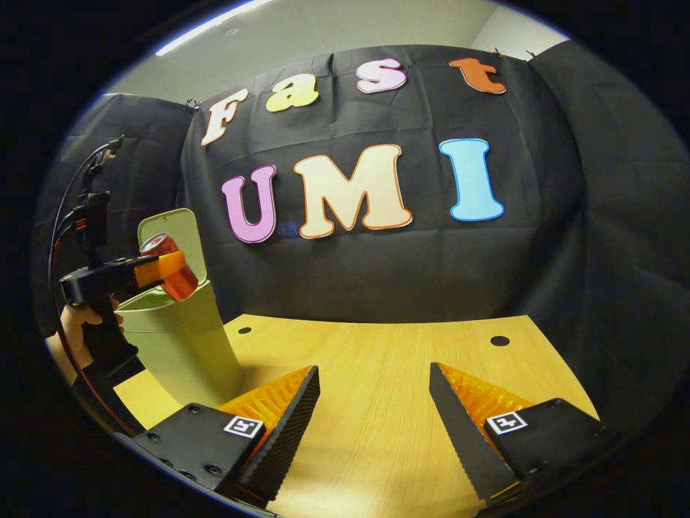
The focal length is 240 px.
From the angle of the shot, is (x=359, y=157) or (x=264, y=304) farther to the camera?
(x=264, y=304)

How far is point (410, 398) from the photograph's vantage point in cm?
35.3

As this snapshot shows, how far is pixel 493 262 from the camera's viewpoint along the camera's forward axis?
583 millimetres

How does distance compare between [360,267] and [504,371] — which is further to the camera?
[360,267]

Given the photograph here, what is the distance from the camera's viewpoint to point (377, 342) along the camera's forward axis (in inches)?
23.49

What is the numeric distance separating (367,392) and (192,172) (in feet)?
4.134

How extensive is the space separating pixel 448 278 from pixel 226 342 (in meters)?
0.643

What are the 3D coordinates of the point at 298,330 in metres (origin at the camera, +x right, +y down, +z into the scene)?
(-0.160, 0.268, 0.721)

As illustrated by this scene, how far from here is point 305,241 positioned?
0.763 m

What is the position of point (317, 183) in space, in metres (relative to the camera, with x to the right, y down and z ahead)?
(-0.097, -0.285, 0.721)

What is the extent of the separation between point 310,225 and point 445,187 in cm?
44.8

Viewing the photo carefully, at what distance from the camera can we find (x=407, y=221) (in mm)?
650

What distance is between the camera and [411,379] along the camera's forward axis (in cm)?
41.3

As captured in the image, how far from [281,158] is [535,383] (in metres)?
1.045

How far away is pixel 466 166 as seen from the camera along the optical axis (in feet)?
1.858

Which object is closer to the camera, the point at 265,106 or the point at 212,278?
the point at 265,106

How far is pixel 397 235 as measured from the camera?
2.182 feet

